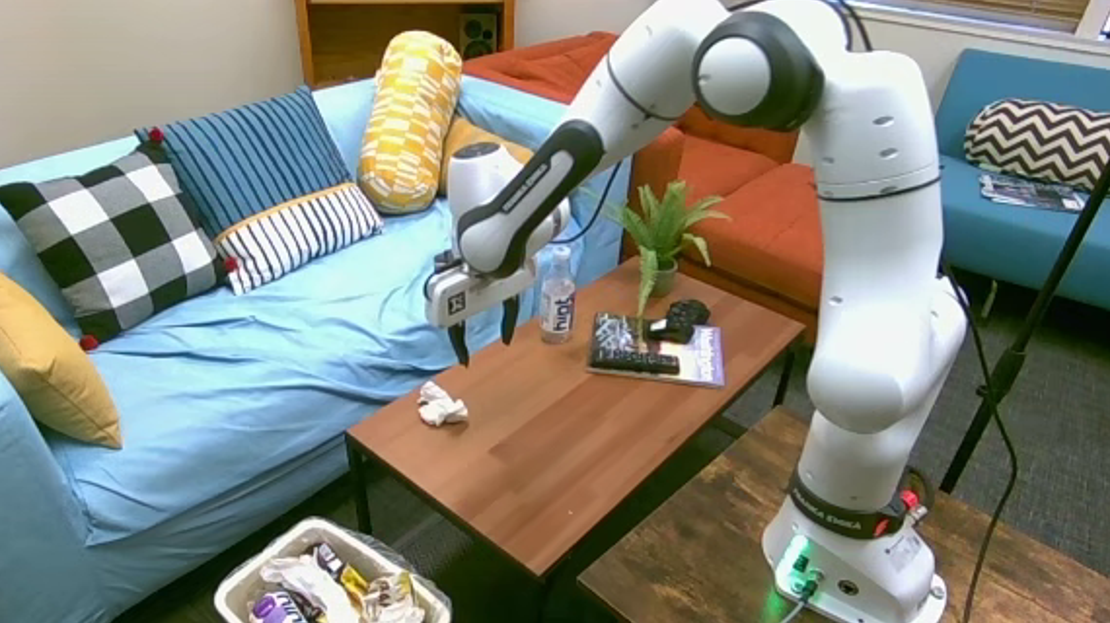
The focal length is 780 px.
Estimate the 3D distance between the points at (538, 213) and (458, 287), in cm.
24.9
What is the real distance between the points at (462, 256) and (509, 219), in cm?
9.0
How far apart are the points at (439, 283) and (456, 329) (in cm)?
9.2
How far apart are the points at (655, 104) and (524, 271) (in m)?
0.433
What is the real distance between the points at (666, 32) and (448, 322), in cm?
52.7
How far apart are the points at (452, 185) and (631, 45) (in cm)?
34.0
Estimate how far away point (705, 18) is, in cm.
77.4
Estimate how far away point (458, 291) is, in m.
1.140
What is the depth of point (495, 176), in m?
1.042
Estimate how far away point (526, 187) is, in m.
0.910
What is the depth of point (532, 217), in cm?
92.4
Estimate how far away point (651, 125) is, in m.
0.854
